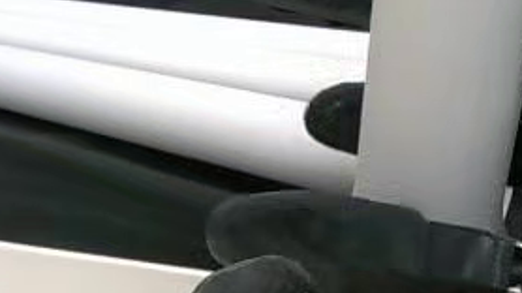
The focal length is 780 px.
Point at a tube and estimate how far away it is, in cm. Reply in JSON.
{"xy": [222, 126], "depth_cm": 30.7}
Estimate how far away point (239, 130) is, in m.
0.304
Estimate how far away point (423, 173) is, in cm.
15.8
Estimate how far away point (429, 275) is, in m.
0.148
